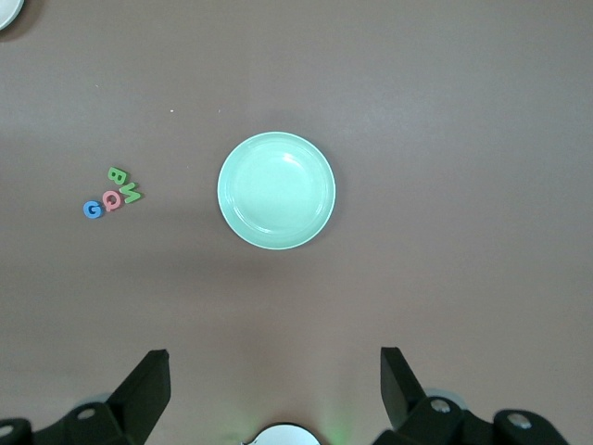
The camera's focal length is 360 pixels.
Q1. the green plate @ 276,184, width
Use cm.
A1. Just about 20 cm.

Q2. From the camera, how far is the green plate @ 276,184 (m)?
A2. 0.62 m.

